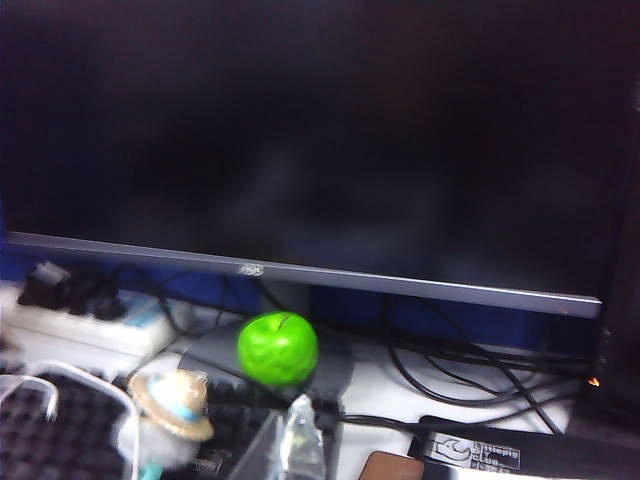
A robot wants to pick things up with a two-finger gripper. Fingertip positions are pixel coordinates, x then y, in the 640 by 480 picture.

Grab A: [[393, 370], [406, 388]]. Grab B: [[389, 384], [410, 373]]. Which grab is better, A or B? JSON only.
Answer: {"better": "B", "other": "finger_hits_object"}

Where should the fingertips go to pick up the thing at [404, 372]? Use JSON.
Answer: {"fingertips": [[384, 386], [411, 371]]}

